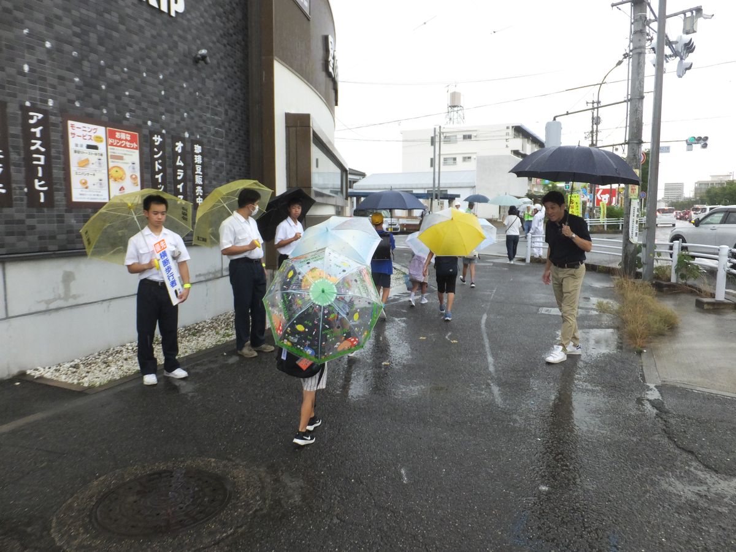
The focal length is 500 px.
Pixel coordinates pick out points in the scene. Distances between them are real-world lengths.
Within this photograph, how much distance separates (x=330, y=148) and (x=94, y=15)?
334 inches

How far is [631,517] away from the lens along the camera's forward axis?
304cm

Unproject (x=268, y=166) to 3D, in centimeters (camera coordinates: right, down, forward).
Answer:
(-179, -198, 906)

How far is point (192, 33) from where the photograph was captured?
759 centimetres

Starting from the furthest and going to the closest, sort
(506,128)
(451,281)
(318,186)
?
1. (506,128)
2. (318,186)
3. (451,281)

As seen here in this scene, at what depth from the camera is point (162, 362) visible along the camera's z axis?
614 cm

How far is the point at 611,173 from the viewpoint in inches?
223

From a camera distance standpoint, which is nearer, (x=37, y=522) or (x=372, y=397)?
(x=37, y=522)

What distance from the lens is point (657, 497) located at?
3.27 m

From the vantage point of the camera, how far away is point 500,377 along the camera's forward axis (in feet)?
18.5

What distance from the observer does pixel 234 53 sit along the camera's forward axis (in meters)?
8.67

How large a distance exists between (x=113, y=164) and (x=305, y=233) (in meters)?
3.64

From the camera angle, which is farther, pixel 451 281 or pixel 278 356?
pixel 451 281

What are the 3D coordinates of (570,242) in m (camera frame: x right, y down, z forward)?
(2.41, -0.40, 5.96)

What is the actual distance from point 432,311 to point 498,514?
6.15 meters

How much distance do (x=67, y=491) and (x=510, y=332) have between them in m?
6.04

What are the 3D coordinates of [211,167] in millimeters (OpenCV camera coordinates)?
(-2538, -1753, 8109)

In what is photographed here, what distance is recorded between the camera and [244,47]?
895 centimetres

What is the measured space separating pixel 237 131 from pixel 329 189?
245 inches

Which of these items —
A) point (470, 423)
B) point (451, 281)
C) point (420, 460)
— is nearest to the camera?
point (420, 460)

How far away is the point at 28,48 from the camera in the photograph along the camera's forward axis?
5.25 meters

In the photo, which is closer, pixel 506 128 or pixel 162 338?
pixel 162 338

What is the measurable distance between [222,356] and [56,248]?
223cm
